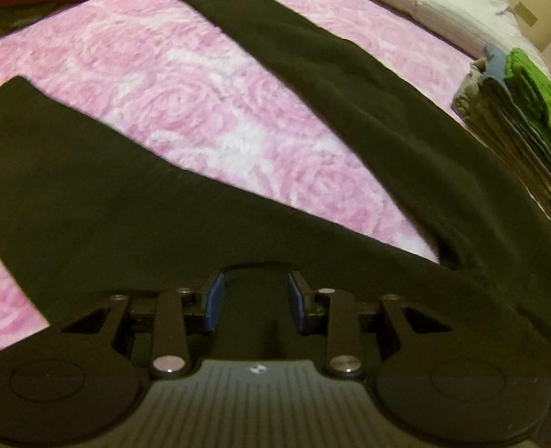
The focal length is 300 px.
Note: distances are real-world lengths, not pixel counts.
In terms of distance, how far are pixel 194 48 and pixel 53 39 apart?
8.89 inches

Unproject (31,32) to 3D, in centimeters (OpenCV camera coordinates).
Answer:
(-38.4, -29.6, 28.0)

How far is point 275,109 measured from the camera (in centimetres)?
32.1

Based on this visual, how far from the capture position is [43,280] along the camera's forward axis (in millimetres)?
169

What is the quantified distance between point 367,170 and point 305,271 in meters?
0.148

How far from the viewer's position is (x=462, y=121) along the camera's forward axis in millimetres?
420

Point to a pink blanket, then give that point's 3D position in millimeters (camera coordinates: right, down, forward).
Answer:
(167, 117), at (-111, -109, 280)

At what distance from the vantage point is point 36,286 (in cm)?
16.6

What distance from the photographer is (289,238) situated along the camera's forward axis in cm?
23.8

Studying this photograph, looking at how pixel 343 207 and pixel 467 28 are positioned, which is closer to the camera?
pixel 343 207

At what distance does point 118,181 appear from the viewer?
226mm

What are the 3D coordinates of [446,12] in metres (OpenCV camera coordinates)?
(0.432, -0.499, 0.507)

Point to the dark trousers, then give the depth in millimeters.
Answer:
(344,108), 337 millimeters

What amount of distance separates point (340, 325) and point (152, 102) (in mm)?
296

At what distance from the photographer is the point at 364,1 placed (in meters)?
0.542

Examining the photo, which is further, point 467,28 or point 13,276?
point 467,28

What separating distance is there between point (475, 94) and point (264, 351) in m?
0.490

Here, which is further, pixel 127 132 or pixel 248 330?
pixel 127 132

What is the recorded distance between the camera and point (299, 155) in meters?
0.301
